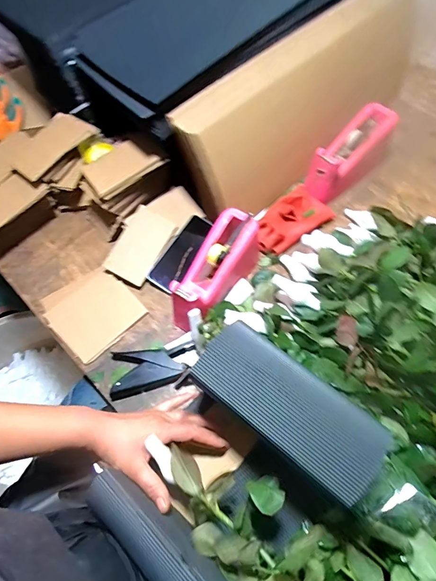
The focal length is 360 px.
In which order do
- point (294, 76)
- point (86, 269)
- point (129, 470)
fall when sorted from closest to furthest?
point (129, 470), point (294, 76), point (86, 269)

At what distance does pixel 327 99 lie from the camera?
68.2cm

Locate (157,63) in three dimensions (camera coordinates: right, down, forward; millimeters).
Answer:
(-134, -504, 816)

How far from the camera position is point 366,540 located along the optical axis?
0.444 metres

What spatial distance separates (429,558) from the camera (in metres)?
0.421

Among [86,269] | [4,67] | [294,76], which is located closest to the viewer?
[294,76]

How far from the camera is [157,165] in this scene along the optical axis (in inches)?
25.11

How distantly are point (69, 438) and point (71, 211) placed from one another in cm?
48.8

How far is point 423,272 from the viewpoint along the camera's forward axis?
561 millimetres

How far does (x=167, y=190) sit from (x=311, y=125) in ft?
0.996

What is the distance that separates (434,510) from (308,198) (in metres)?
0.536

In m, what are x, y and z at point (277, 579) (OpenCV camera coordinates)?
(0.056, 0.272, 0.328)

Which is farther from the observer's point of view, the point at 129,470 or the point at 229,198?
the point at 229,198

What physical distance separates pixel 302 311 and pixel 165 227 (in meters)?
0.299

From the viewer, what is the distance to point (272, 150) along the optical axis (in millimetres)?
683

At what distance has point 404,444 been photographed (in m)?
0.464

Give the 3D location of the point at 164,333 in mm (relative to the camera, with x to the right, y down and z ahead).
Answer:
(-94, 76, 627)

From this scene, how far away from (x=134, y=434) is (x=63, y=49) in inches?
25.51

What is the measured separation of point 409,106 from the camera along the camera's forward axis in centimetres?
83.7

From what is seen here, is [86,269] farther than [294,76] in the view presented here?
Yes

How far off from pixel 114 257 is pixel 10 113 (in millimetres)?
493

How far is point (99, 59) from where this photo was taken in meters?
0.723

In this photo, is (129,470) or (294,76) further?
(294,76)
